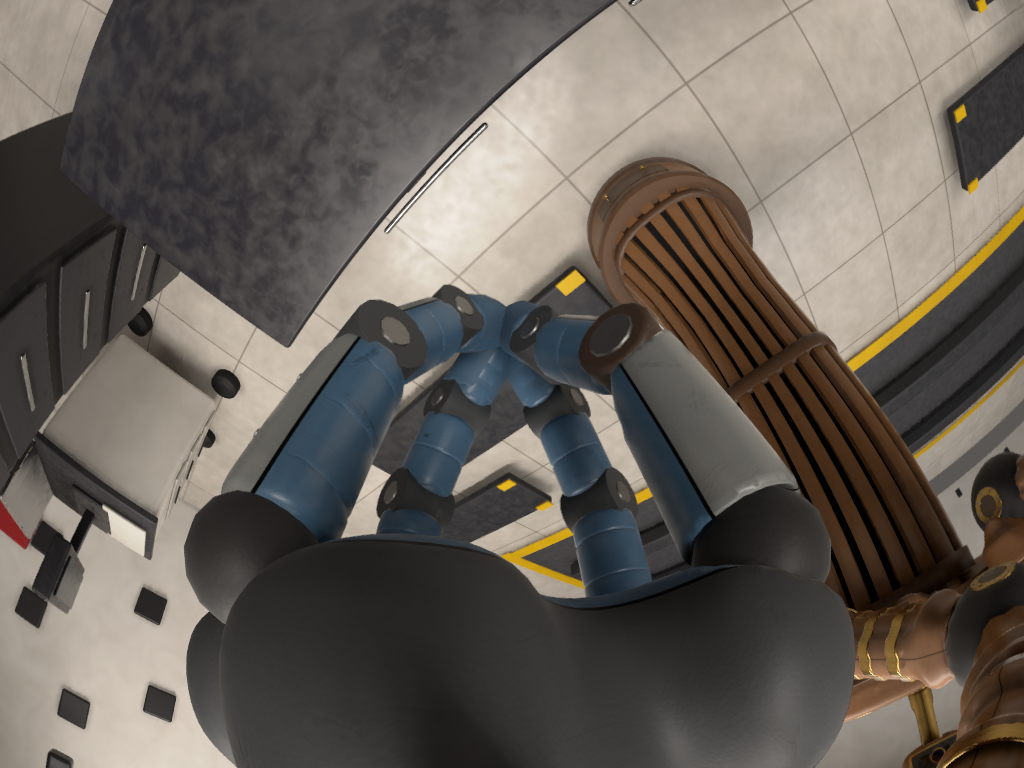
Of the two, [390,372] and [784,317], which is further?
[784,317]

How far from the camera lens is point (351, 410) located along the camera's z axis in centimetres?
7.4

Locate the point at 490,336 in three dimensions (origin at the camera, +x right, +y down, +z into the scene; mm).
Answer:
(-8, -17, 150)

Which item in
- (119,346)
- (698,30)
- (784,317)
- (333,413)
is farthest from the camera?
(119,346)

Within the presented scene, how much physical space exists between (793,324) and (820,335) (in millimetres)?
82

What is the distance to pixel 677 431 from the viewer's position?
0.068 metres

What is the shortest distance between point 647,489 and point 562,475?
280.3 cm

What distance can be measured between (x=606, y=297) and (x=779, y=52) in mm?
1321

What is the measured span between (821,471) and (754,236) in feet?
4.202

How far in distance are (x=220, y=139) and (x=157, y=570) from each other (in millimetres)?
3813

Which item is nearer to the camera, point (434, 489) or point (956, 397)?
point (434, 489)

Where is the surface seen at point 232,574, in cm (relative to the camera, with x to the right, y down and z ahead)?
(-3.7, 2.5, 4.3)

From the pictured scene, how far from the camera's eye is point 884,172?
1.243 meters

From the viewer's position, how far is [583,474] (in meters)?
0.145

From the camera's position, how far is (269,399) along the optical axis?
7.063 feet

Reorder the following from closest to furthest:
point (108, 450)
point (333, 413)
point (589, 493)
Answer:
point (333, 413) < point (589, 493) < point (108, 450)

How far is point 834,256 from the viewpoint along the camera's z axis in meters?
1.571

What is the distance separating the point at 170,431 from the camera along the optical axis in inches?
62.72

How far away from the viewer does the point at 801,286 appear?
1.696m

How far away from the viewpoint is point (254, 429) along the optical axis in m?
2.326

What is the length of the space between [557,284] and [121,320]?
1752 millimetres

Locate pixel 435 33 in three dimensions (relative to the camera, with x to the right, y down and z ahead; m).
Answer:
(-0.111, -0.509, 0.451)

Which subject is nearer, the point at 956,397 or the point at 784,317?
the point at 784,317
